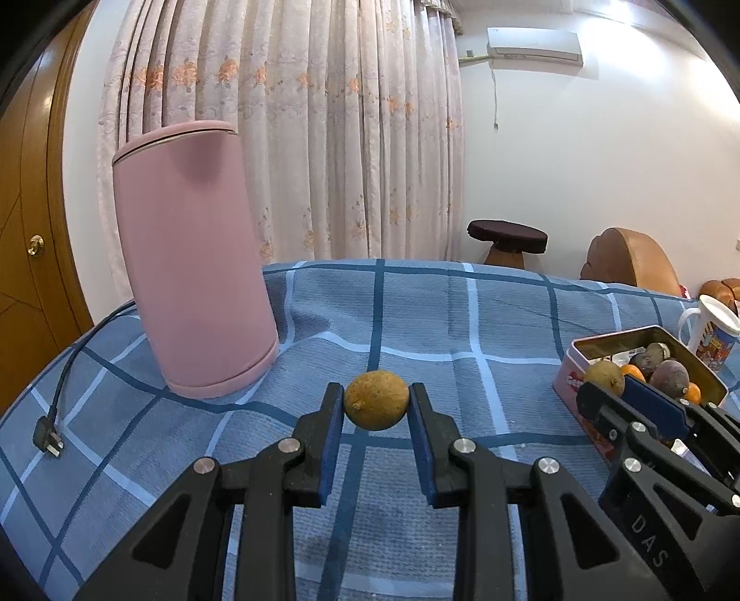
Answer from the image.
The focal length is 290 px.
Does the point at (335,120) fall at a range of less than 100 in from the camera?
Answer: yes
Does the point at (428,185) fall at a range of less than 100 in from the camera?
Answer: yes
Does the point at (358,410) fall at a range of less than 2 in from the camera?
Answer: no
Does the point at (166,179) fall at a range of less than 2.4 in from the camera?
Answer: no
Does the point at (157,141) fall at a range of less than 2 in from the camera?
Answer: no
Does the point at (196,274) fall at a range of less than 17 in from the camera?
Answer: yes
